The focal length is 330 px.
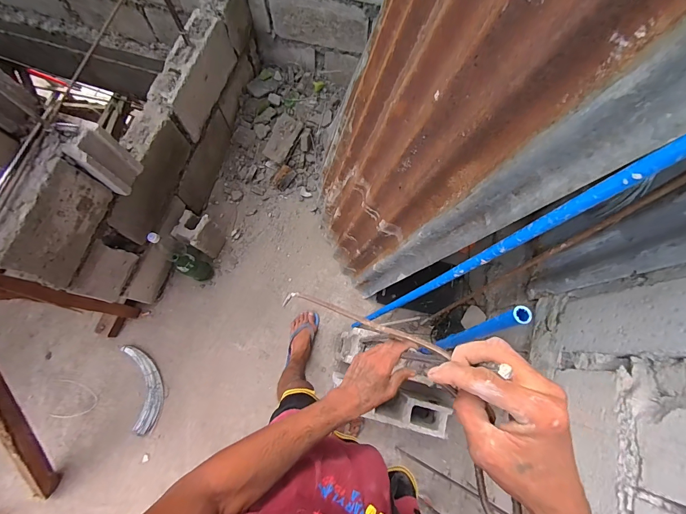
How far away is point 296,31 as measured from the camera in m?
1.383

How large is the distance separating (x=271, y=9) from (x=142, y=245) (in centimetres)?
105.4

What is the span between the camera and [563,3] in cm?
32.8

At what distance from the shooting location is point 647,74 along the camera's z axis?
0.972 feet

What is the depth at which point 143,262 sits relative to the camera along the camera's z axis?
47.40 inches

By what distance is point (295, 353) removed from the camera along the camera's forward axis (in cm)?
123.6

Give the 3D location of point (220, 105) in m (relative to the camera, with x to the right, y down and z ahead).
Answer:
(-0.497, -0.616, 1.355)

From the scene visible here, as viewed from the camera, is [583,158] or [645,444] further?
[645,444]

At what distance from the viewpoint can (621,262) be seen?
68.5cm

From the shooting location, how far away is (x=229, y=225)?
4.832 ft

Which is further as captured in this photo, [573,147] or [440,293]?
[440,293]

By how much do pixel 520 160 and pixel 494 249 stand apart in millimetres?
158

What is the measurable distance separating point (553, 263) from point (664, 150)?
67.3 cm

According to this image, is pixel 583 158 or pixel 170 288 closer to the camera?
pixel 583 158

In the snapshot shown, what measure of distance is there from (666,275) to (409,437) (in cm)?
92.7

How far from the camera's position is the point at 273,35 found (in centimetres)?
144.9

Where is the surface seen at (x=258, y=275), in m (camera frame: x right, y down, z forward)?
(-0.355, 0.079, 1.392)

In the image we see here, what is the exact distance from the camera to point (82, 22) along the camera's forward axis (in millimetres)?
1787

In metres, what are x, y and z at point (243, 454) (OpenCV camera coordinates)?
(-0.118, 0.235, 0.396)

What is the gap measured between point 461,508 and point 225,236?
1.362m

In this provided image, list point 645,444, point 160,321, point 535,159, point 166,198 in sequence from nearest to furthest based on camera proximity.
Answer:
point 535,159 < point 645,444 < point 166,198 < point 160,321

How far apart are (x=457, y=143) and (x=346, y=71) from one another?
1.158 m

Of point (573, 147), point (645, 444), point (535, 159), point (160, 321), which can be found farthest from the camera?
point (160, 321)
